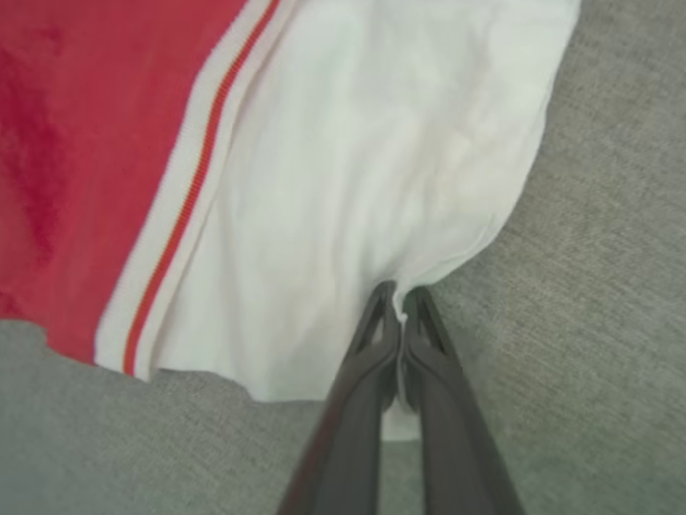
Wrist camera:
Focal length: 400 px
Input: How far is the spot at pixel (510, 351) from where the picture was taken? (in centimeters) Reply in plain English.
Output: The depth of the spot at pixel (510, 351) is 10.0 cm.
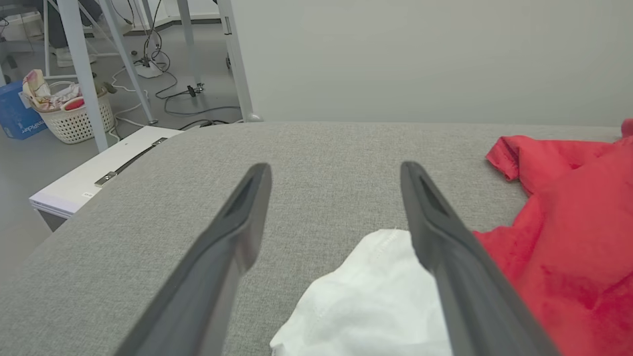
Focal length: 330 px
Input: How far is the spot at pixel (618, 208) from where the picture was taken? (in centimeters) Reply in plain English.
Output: The depth of the spot at pixel (618, 208) is 21.5 cm.
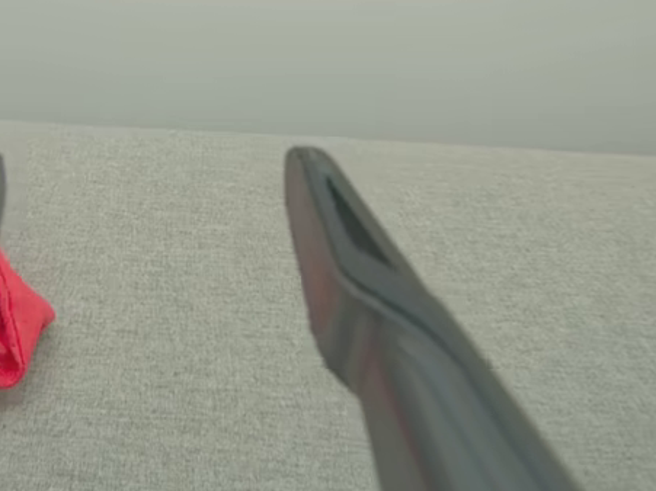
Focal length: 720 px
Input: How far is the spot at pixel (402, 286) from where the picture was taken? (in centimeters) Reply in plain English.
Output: The depth of the spot at pixel (402, 286) is 8.5 cm.
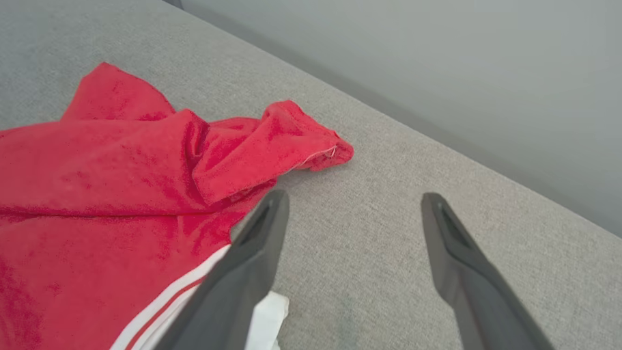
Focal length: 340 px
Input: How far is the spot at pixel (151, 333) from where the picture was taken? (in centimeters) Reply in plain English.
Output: The depth of the spot at pixel (151, 333) is 21.7 cm.
